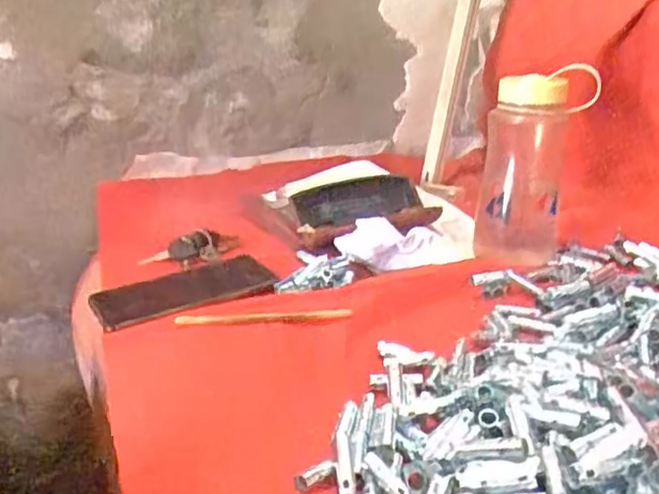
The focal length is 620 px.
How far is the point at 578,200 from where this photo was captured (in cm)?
82.0

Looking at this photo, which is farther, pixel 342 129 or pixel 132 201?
pixel 342 129

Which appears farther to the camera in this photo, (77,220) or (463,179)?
(463,179)

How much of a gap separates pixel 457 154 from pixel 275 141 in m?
0.302

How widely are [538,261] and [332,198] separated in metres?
0.248

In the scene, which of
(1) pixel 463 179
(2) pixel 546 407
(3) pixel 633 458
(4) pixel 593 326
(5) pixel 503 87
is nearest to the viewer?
(3) pixel 633 458

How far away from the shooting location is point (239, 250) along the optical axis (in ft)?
2.269

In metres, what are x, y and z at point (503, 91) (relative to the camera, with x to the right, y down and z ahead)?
(0.181, -0.162, 0.643)

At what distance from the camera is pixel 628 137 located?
79.0 cm

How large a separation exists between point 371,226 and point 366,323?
146 millimetres

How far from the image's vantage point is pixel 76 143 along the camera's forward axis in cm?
75.1

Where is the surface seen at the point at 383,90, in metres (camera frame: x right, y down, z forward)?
(0.093, -0.269, 1.060)

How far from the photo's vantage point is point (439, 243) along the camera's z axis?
63.3 centimetres

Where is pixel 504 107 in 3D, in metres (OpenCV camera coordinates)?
(0.179, -0.143, 0.632)

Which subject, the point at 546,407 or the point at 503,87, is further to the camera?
the point at 503,87

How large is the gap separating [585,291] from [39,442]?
2.413ft

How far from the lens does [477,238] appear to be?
2.229ft

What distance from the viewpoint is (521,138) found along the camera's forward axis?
2.164ft

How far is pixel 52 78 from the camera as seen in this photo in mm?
693

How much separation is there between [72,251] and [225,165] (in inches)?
8.88

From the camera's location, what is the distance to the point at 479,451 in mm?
342

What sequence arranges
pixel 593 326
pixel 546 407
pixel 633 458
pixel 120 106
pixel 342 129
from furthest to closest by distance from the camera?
pixel 342 129 > pixel 120 106 > pixel 593 326 > pixel 546 407 > pixel 633 458

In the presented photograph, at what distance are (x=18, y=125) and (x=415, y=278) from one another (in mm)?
489
